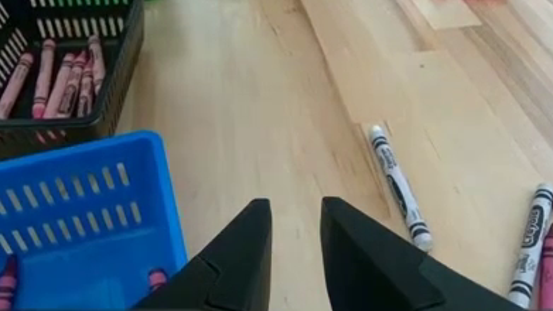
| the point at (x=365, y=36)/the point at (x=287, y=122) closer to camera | The point at (x=287, y=122) |
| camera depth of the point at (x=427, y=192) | 10.1 inches |
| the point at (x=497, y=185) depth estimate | 10.2 inches |
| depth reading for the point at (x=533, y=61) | 13.2 inches |
